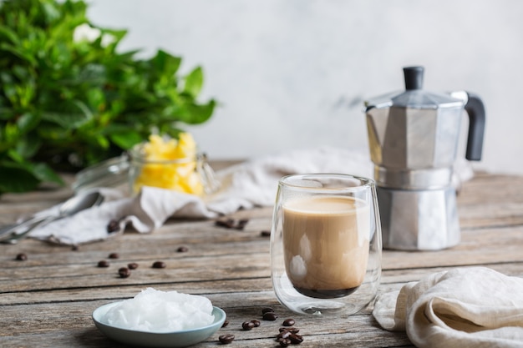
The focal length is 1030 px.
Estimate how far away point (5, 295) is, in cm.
80.6
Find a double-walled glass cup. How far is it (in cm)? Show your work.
Location: (326, 244)
Edges: (326, 174), (326, 314)
Span in the image = 314 - 174 = 140 px
True span: about 10.1 cm
Distance = focal length * true span / span in the image = 1030 * 10.1 / 140 = 74.3 cm
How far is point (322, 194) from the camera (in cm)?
73.8
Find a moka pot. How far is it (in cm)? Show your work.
Location: (419, 160)
Edges: (414, 249), (423, 68)
Span in the image = sqrt((423 - 414)^2 + (249 - 68)^2) = 181 px
True span: about 15.9 cm
Distance = focal length * true span / span in the image = 1030 * 15.9 / 181 = 90.5 cm
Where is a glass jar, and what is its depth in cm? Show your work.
Location: (149, 174)
Edges: (77, 173), (214, 174)
Span in the image = sqrt((214 - 77)^2 + (174 - 173)^2) = 137 px
True span: about 14.3 cm
Distance = focal length * true span / span in the image = 1030 * 14.3 / 137 = 107.5 cm
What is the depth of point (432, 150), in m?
0.900
